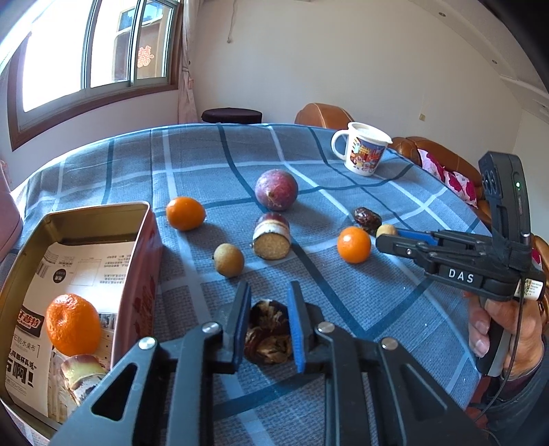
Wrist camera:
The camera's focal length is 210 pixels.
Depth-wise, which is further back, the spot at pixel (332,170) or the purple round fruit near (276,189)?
the spot at pixel (332,170)
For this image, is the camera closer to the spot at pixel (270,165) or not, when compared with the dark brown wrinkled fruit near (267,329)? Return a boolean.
false
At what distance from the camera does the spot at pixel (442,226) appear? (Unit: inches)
11.7 in
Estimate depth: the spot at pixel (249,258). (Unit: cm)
19.6 cm
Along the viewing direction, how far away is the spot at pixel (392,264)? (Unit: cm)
21.2 cm
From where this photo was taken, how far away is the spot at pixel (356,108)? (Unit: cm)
200.0 cm
